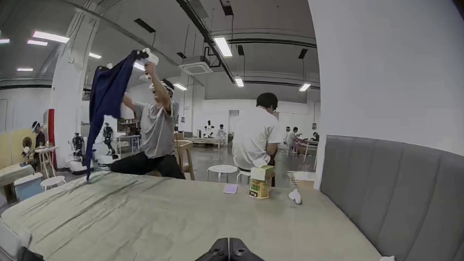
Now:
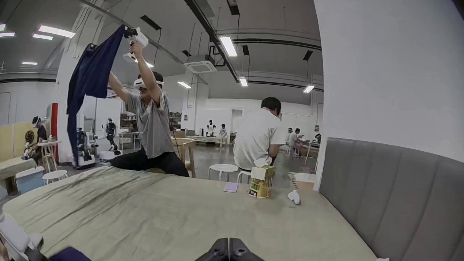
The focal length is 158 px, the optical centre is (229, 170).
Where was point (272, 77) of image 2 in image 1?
[268, 76]
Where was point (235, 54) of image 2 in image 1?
[230, 54]
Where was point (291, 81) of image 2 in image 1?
[287, 80]
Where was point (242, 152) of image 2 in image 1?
[241, 152]
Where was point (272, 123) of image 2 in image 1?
[268, 122]
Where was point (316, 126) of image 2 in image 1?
[313, 124]
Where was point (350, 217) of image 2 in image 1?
[352, 215]
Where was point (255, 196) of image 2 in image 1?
[255, 197]
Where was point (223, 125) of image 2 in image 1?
[221, 126]
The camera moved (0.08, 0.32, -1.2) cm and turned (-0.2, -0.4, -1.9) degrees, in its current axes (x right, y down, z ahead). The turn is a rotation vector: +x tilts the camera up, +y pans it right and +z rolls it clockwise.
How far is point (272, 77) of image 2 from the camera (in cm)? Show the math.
Match in image 1: (268, 76)
Lens distortion: too large to triangulate
Depth: about 803.4 cm
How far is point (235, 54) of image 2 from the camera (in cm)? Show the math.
Match in image 1: (230, 54)
Lens distortion: too large to triangulate
Depth: about 417.7 cm
